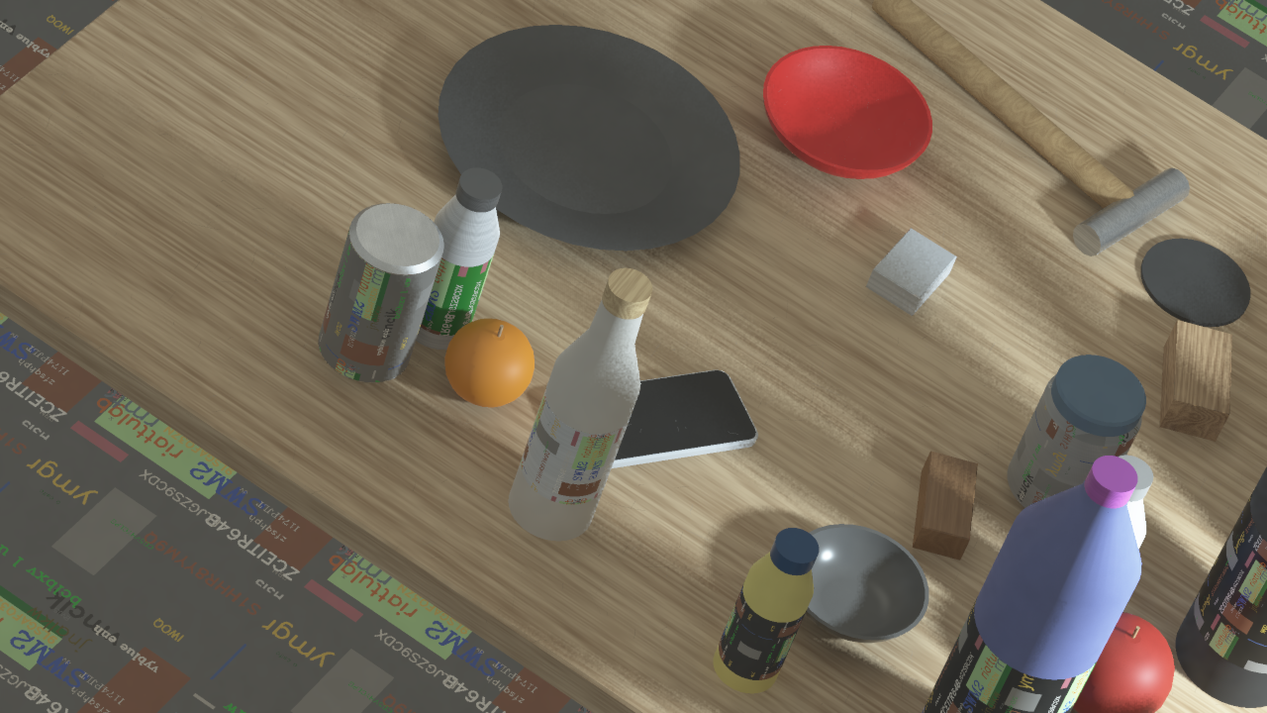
So how far is the jar at (1076, 427) from the block at (945, 505), in metres? Answer: My estimate is 0.11 m.
Let me know the depth of the jar at (1076, 427). Use metres. Answer: About 3.06 m.
So how far away from us is the block at (945, 505) in this picture, in metres? Answer: 3.08 m, roughly.
